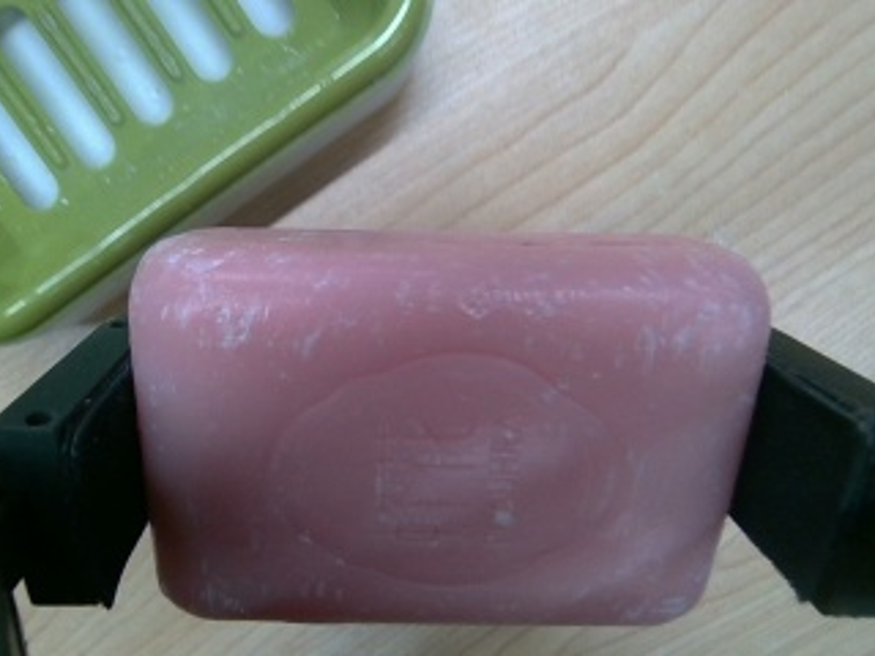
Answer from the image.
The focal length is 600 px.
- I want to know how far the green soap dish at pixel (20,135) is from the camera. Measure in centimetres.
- It's roughly 14.2 centimetres from the lens.
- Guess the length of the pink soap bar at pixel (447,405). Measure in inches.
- 3.0 inches.
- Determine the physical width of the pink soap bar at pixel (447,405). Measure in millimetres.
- 51 millimetres wide.
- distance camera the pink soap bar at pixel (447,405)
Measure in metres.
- Close to 0.070 metres.
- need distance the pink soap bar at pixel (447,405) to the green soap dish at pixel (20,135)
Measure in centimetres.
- Around 13.0 centimetres, point to point.
